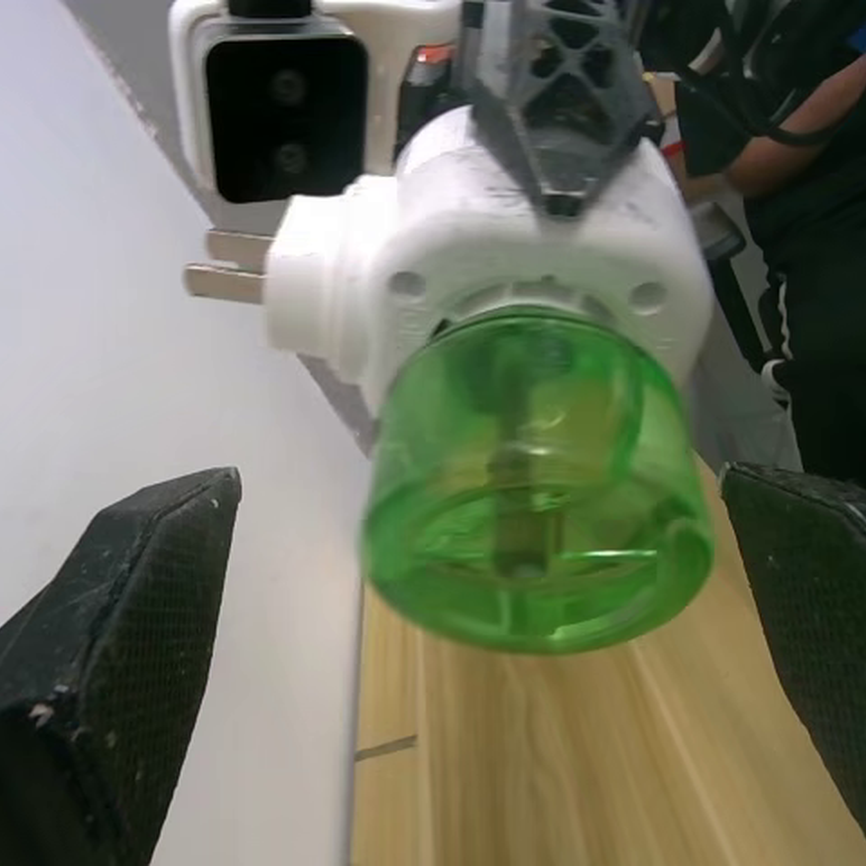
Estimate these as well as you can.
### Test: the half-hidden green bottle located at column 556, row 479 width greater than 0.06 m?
No.

